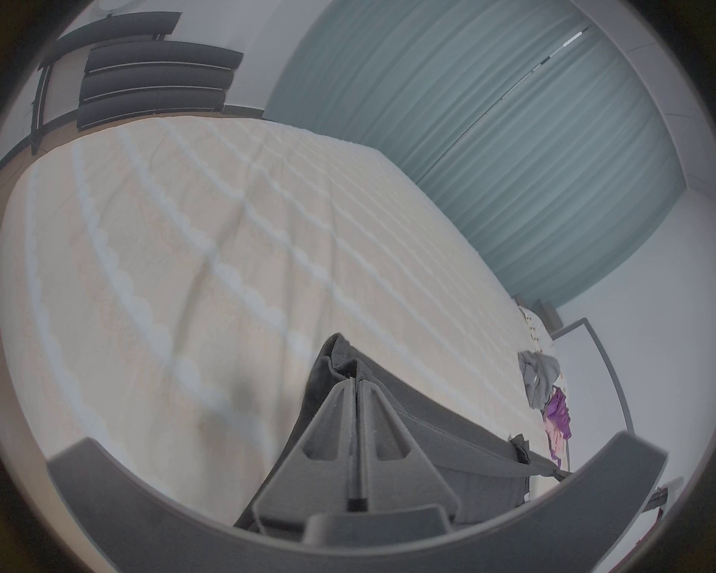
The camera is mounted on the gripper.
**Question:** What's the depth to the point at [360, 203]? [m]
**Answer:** approximately 0.394m

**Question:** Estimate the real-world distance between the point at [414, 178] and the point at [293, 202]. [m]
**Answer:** approximately 1.382m

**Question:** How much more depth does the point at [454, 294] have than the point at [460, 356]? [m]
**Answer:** approximately 0.130m

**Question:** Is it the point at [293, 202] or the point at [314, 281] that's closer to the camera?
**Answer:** the point at [314, 281]

